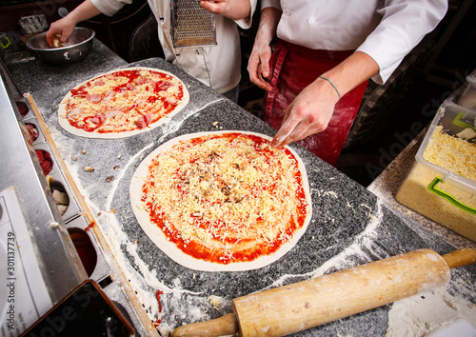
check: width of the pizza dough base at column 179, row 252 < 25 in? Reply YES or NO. YES
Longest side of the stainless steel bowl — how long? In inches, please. about 8.1 in
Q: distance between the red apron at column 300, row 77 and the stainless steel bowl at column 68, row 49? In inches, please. about 27.8 in
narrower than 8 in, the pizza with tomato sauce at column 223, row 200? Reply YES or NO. NO
